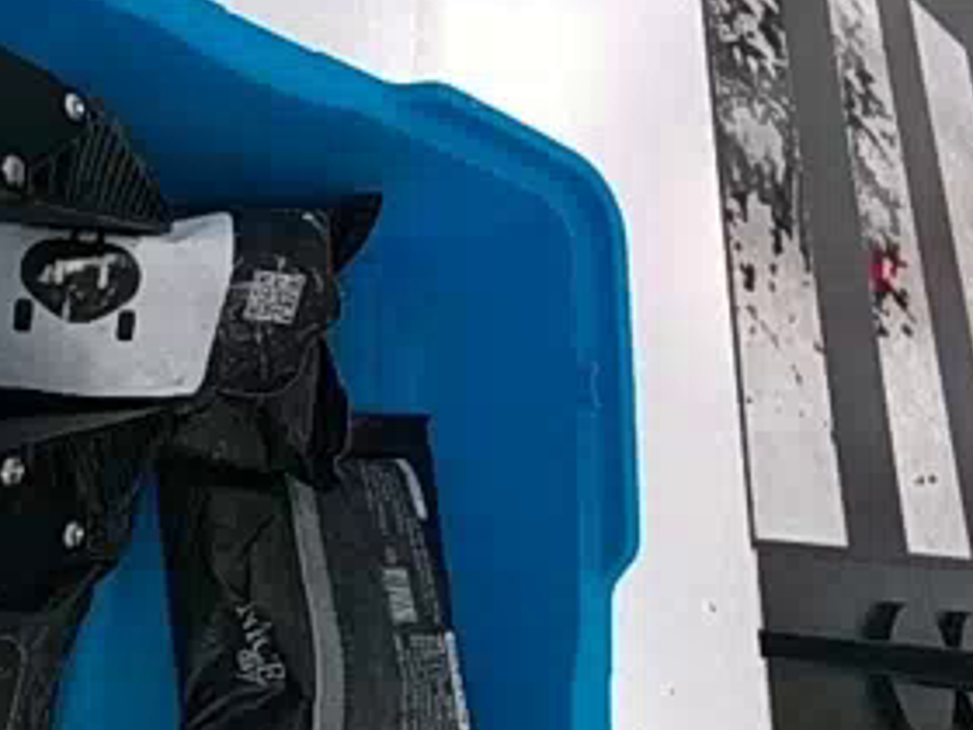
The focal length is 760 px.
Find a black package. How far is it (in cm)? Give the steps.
Location: (311, 606)
Opposite edges: (172, 599), (446, 572)
Size in pixels = √((446 − 172)² + (599 − 572)²) = 275 px
Actual size ≈ 7.4 cm
Depth = focal length × actual size / size in pixels = 760 × 7.4 / 275 = 20.5 cm
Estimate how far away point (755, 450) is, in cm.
175.8
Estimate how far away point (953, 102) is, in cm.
321.9
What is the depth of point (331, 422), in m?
0.200
